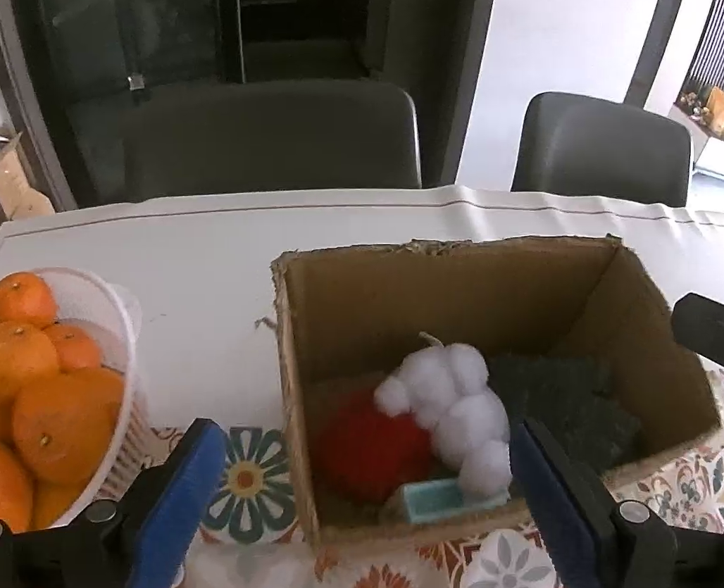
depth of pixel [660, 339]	23 cm
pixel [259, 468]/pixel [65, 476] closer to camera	Pixel [65, 476]
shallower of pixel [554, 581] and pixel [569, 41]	Pixel [554, 581]
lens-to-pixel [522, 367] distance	31 cm
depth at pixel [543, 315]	31 cm
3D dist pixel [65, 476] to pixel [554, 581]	34 cm
